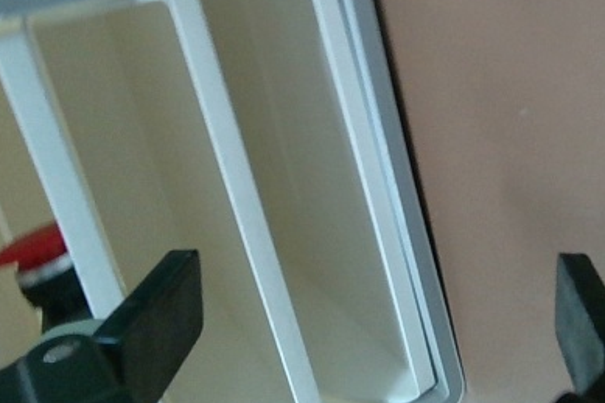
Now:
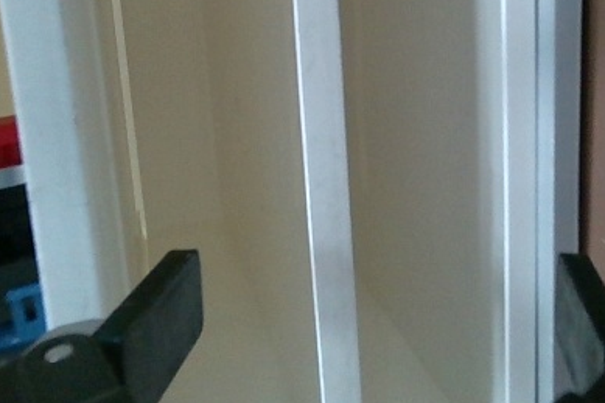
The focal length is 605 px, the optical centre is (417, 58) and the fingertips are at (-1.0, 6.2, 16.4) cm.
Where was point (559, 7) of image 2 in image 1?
[373, 77]
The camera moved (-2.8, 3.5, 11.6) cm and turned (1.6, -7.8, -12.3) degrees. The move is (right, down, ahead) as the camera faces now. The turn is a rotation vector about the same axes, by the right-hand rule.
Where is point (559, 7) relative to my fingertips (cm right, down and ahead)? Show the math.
In image 1: (373, 77)
Lens distortion: small
Corrected for the turn = (373, 77) rotated by (-1.6, 7.8, 12.3) degrees = (450, 93)
Shift in x = 450 - 559 = -109 px
Pixels from centre = 450 - 417 = 33 px
Depth = (focal length * move right - pixels from centre * move ahead) / shift = (605 * (-2.8) - 33 * 11.6) / (-109) = (-1694 - 382.8) / (-109) = -2076.8 / (-109) = 19.1 cm
Right of the camera = (x - centre x) * depth / focal length = (559 - 417) * 19.1 / 605 = 4.5 cm
Down from the camera = (y - centre y) * depth / focal length = (7 - 58) * 19.1 / 605 = -1.6 cm
Offset = (right, down, depth) - fingertips = (4.5, -1.6, 19.1) - (-1.0, 6.2, 16.4) = (5.5, -7.8, 2.7) cm
Between the fingers? no
